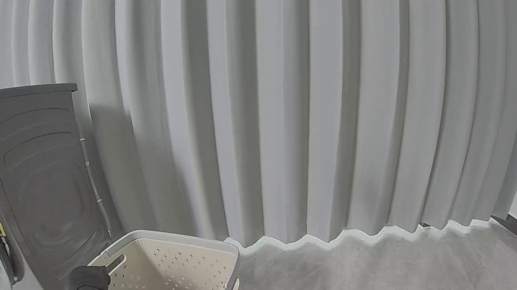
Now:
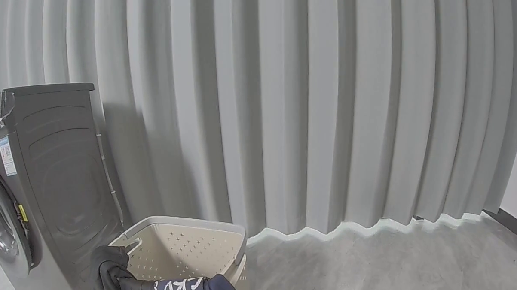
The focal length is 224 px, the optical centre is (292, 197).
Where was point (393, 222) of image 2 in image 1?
[399, 230]
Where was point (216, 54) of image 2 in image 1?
[208, 49]
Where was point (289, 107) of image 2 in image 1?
[289, 107]
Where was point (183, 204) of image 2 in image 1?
[175, 211]
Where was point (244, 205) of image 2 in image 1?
[240, 212]
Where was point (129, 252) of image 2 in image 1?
[111, 272]
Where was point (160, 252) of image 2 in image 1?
[147, 268]
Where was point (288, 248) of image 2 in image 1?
[287, 259]
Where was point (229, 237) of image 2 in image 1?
[221, 256]
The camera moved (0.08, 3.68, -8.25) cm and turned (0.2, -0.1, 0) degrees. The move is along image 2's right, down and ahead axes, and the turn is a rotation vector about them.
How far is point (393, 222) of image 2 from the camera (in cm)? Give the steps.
Match in image 1: (399, 230)
Lens distortion: too large to triangulate
Estimated depth ~ 124.4 cm
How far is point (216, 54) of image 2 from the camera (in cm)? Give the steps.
Match in image 1: (208, 49)
Lens distortion: too large to triangulate
Estimated depth ~ 82.9 cm
